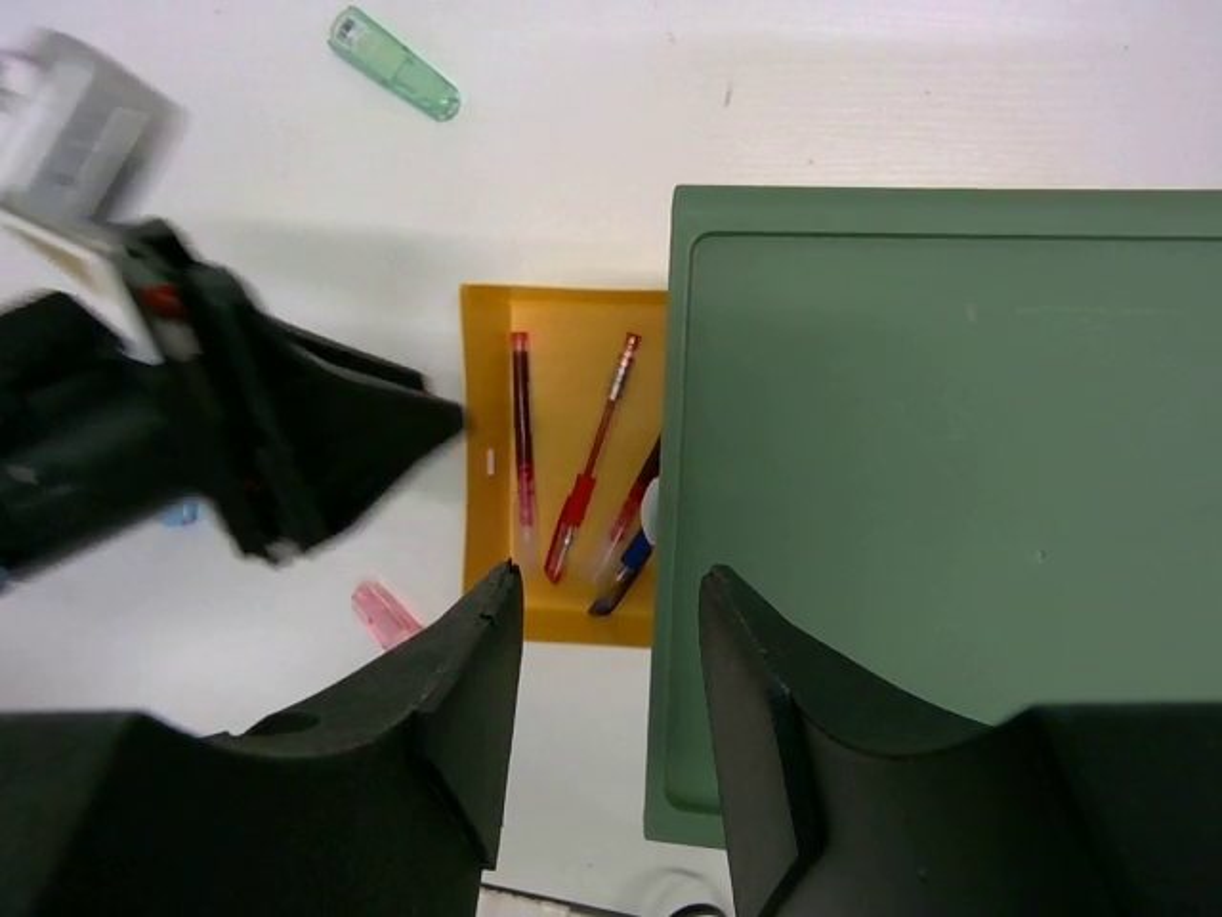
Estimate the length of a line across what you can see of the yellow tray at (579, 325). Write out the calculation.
Real span ≈ 20.1 cm
Opposite edges: (554, 641), (564, 289)
Apparent span = √((564 - 554)² + (641 - 289)²) = 352 px
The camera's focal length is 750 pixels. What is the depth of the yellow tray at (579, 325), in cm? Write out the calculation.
Depth = focal length × real span / apparent span = 750 × 20.1 / 352 = 42.8 cm
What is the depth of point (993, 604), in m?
0.200
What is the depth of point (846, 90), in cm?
39.2
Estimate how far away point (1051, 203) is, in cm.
18.9
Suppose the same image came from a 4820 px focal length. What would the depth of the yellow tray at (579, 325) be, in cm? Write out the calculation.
Depth = focal length × real span / apparent span = 4820 × 20.1 / 352 = 275.2 cm
